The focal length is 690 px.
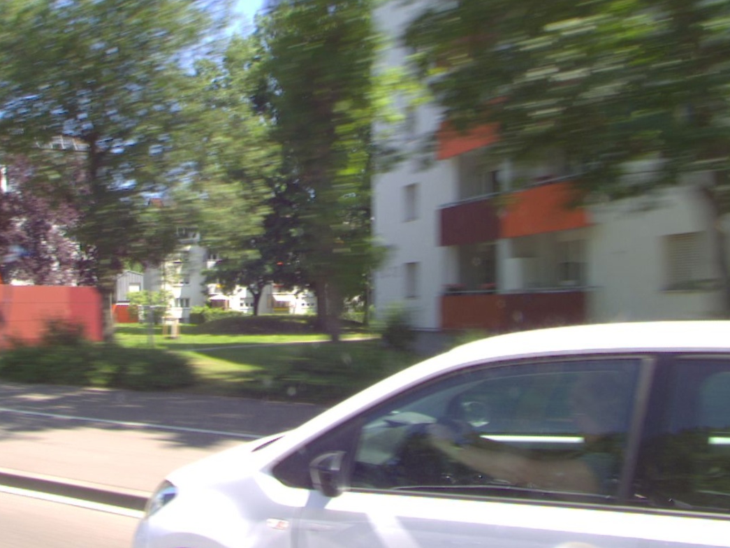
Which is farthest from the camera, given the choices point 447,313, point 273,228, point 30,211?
point 273,228

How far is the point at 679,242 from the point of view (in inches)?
646

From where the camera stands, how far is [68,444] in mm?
7082

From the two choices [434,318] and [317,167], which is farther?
[434,318]

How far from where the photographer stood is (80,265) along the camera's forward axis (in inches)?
1515

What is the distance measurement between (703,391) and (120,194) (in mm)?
13692

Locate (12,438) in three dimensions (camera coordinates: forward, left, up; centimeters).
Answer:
(723, 403, -181)

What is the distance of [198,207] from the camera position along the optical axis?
595 inches

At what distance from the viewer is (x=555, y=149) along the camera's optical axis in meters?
10.2

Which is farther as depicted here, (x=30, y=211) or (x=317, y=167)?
(x=30, y=211)

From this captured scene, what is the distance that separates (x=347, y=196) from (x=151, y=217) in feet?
21.1

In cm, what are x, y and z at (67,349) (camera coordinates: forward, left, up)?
(1258, 578, -139)

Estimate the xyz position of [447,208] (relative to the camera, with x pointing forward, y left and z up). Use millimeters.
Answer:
(23028, -2547, 2000)

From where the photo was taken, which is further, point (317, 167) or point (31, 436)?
point (317, 167)

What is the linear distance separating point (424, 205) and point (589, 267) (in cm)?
727

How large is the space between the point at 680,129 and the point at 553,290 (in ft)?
39.8

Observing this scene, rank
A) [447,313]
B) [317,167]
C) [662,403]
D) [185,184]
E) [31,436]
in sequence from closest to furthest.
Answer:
1. [662,403]
2. [31,436]
3. [317,167]
4. [185,184]
5. [447,313]

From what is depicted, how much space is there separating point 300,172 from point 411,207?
535 inches

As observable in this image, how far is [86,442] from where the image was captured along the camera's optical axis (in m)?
7.12

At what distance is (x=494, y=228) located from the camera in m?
20.6

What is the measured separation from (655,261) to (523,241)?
4320mm

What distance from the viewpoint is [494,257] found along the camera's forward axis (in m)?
22.5

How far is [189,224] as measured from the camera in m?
14.0
